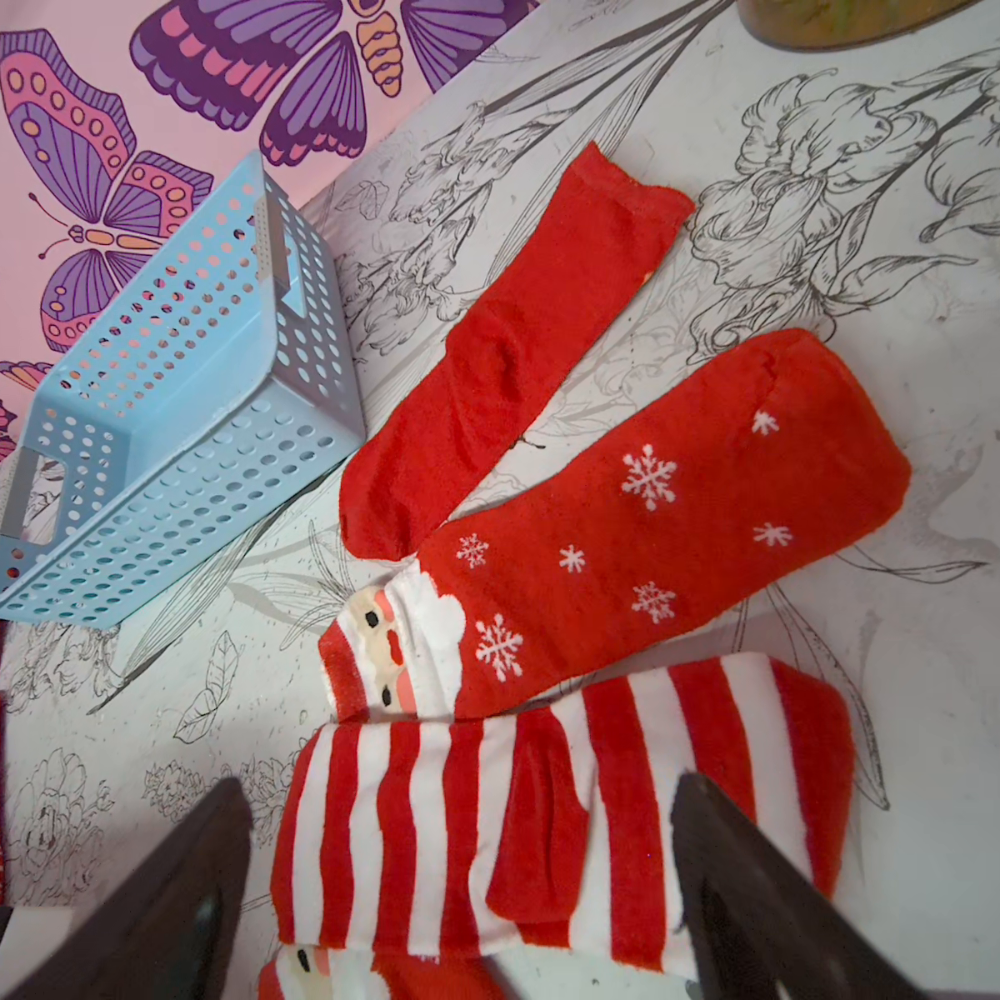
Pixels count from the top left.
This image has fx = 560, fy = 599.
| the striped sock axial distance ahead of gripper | 6.5 centimeters |
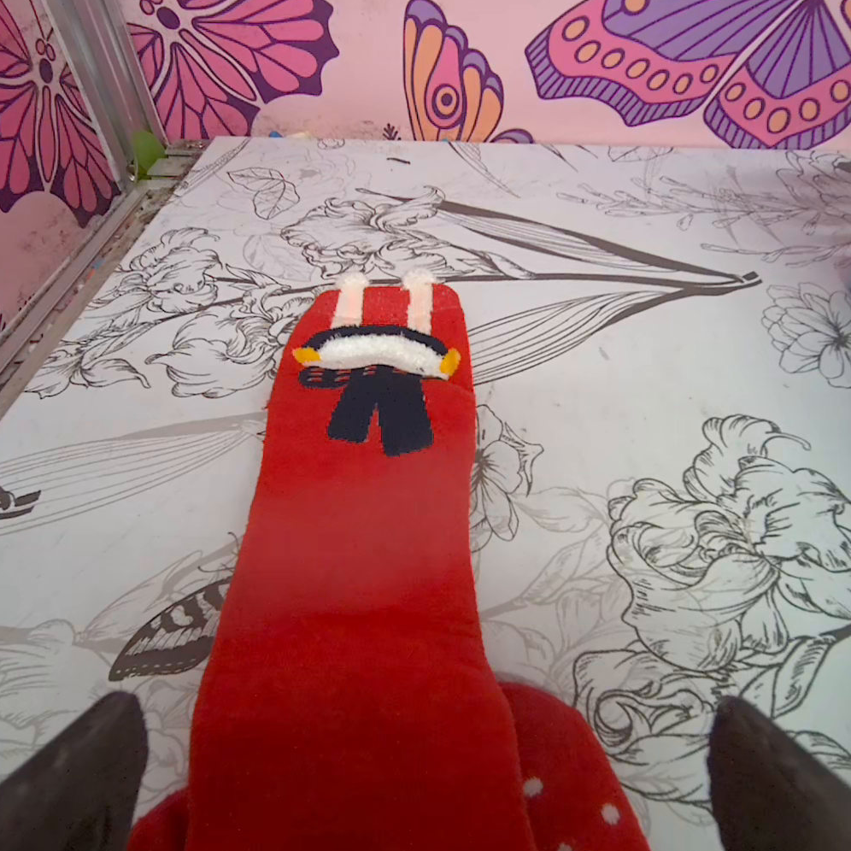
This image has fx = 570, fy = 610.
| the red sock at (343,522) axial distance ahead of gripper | 8.8 centimeters |
